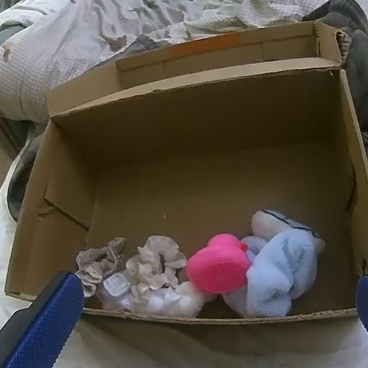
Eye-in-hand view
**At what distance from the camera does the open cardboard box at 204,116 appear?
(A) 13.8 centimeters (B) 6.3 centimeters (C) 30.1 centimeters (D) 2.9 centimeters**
(C)

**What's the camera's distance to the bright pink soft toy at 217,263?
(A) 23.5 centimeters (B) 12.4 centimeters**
(A)

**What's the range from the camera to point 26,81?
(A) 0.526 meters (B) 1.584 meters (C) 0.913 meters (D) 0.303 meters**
(A)

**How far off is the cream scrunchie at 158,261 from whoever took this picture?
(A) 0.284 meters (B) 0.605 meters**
(A)

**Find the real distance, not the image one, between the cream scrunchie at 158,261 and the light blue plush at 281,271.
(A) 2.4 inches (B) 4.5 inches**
(B)

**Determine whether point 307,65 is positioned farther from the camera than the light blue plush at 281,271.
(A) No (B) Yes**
(B)

